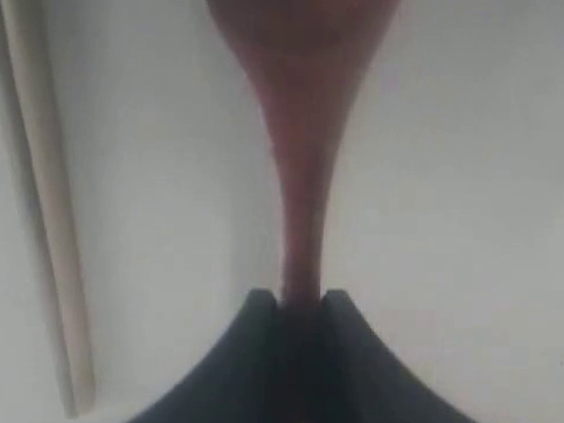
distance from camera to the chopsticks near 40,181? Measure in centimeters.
17.2
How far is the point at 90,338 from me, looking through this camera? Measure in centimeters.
23.2
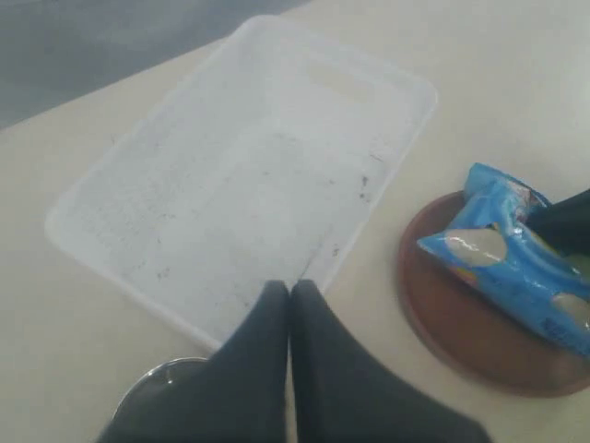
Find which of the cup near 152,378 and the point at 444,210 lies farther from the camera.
point at 444,210
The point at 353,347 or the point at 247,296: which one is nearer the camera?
point at 353,347
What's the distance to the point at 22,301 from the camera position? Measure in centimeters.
31.7
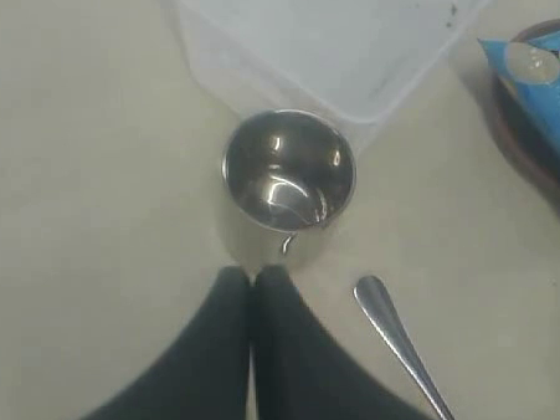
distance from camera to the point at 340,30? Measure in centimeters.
42.9
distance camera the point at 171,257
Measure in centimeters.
36.3
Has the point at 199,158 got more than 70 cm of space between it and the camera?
No
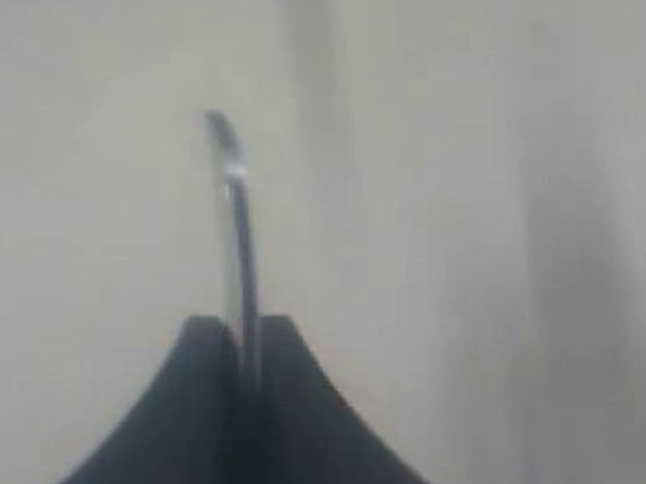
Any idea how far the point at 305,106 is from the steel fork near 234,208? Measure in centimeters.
2.9
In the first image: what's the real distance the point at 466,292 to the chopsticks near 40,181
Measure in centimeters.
13.7
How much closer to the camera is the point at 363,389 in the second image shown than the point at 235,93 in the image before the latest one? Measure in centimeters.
31.2
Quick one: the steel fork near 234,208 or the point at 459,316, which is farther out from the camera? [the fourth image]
steel fork near 234,208
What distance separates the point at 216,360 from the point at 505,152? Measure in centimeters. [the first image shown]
9.9
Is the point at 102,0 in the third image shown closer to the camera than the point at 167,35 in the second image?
Yes
